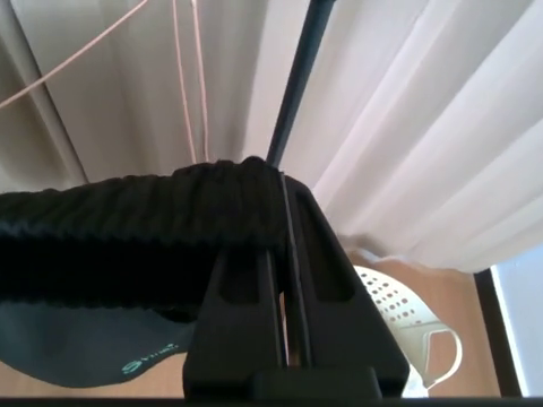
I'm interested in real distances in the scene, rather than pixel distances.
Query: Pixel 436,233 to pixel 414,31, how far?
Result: That's roughly 80.6 cm.
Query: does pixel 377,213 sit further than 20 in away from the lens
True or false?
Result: true
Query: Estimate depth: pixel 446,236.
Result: The depth is 126.5 cm.
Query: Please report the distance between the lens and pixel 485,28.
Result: The camera is 59.2 cm from pixel 485,28.
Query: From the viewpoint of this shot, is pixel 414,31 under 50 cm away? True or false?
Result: false
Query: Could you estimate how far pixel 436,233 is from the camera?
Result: 124.3 cm.
